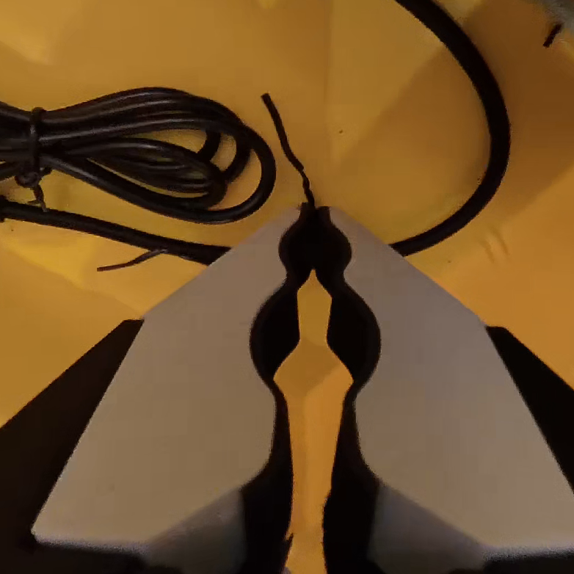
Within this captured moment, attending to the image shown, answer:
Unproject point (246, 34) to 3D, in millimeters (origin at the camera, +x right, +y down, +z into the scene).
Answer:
(-8, -55, 126)

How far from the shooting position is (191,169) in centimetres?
13.9

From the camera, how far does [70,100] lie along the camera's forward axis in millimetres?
136

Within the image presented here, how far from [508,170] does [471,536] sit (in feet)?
0.35

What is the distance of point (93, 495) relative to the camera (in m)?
0.07

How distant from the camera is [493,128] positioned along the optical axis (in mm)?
134

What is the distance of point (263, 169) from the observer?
0.14m

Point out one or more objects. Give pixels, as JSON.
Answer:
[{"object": "black cable", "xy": [498, 118]}]

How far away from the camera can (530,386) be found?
8.3 cm

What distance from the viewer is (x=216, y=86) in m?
0.13

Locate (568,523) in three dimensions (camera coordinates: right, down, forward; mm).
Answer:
(32, 26, 66)

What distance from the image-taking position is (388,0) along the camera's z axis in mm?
121
